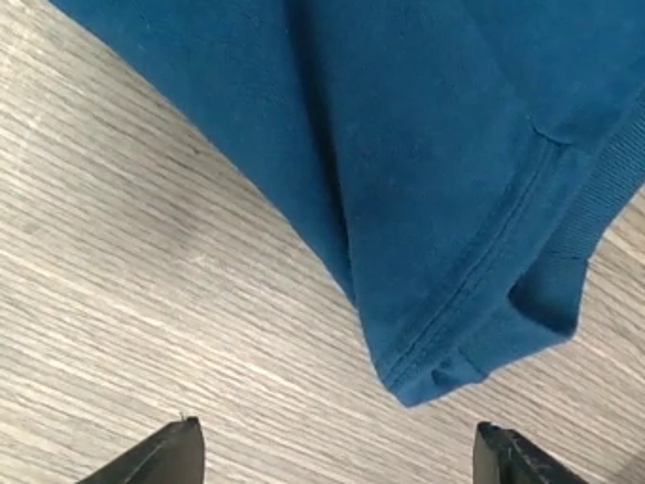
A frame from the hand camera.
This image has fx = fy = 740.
With pixel x increasing to the right, is the cloth at (x=451, y=84)'s x-coordinate minus the image centre's x positive or negative?
Answer:
positive
Would swinging the camera left bring the cloth at (x=451, y=84) closer to the middle of the image?
Answer:
no
